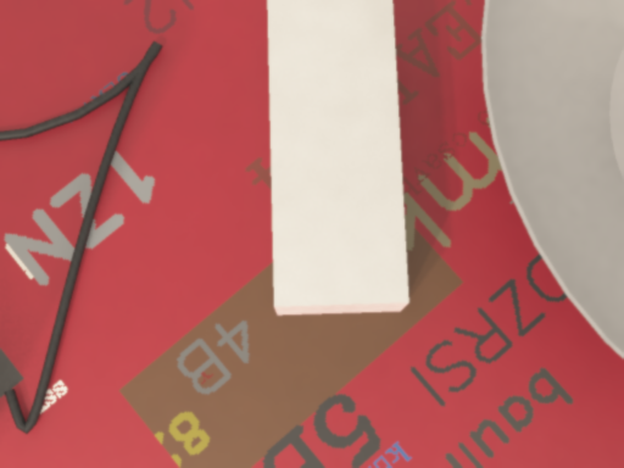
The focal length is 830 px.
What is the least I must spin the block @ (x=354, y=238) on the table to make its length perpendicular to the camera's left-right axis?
2 degrees

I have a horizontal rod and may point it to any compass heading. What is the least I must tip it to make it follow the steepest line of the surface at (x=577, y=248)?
45 degrees

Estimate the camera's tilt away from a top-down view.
11 degrees

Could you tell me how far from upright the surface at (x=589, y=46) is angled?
52 degrees

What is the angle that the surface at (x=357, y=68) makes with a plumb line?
90 degrees

